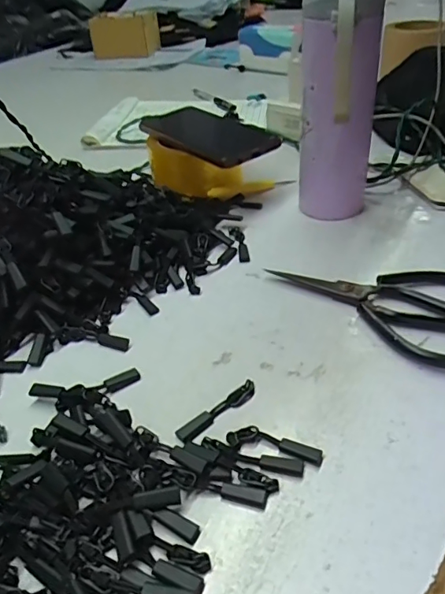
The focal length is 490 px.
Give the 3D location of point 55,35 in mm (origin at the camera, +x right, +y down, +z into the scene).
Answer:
(-702, -1101, 2052)

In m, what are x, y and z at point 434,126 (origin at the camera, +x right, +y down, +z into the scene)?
(0.231, -0.186, 0.530)

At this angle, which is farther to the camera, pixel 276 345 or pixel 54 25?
pixel 54 25

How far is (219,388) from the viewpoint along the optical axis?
31.9cm

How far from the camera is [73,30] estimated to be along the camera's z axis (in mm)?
2143

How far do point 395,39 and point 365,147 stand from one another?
0.44 metres

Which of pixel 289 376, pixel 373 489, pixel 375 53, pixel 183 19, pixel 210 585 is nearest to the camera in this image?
pixel 210 585

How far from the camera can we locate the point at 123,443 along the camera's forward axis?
10.81 inches

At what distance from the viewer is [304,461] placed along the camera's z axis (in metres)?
0.27

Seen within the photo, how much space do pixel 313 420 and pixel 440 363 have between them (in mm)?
93

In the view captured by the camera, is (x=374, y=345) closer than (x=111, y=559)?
No

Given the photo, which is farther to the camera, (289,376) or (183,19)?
(183,19)

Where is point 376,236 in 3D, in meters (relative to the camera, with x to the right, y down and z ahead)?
(0.141, -0.055, 0.449)

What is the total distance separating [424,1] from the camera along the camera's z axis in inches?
55.31

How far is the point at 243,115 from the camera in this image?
0.70m

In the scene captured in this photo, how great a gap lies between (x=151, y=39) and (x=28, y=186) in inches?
33.79

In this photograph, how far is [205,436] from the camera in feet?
0.93

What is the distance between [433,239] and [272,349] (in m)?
0.20

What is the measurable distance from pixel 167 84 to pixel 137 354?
2.439ft

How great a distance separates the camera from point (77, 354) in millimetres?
358

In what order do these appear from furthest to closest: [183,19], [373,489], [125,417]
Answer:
[183,19], [125,417], [373,489]

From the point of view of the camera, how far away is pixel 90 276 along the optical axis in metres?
0.38

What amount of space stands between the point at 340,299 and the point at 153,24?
0.95m
